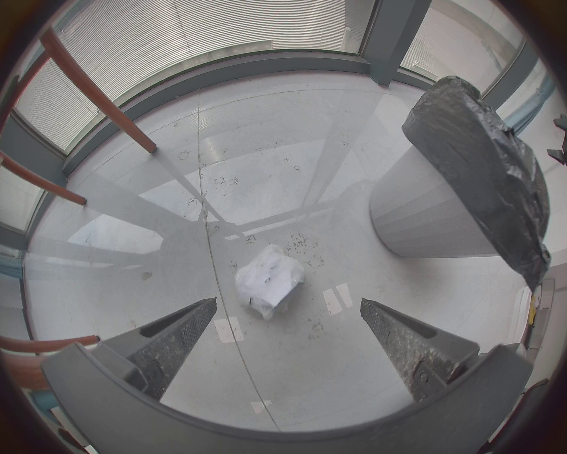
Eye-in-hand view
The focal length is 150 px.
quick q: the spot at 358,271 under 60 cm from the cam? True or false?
True.
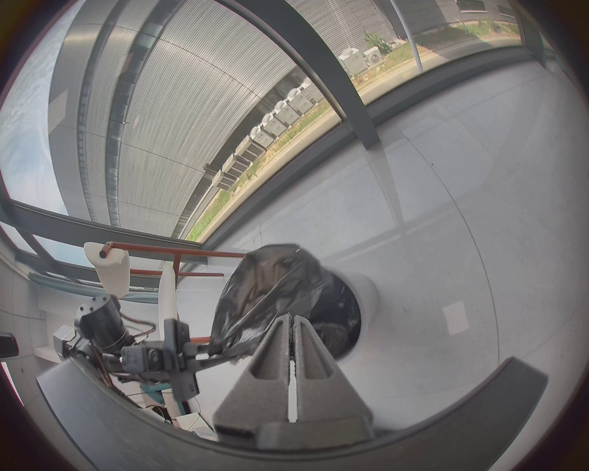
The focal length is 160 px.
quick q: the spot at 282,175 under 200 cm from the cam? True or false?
True.
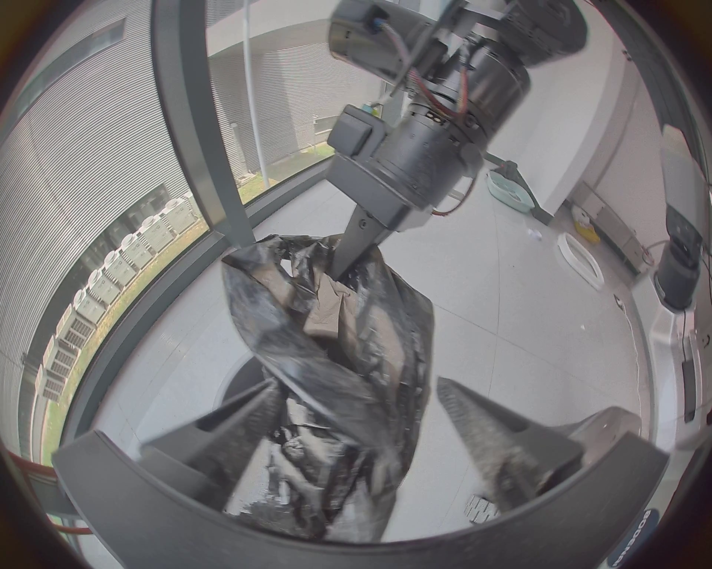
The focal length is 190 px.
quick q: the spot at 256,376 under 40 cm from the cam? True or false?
True.
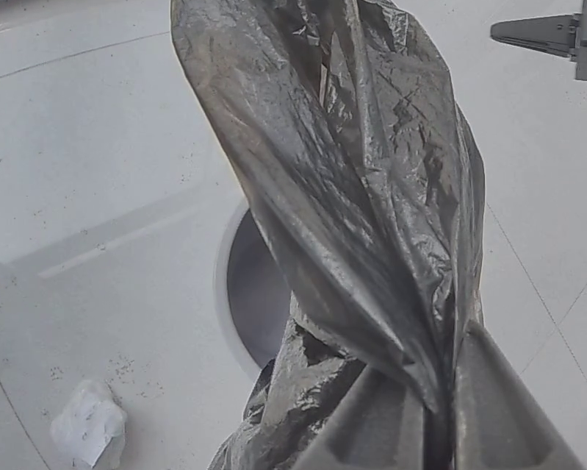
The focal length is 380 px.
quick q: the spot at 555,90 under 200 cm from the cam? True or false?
True.
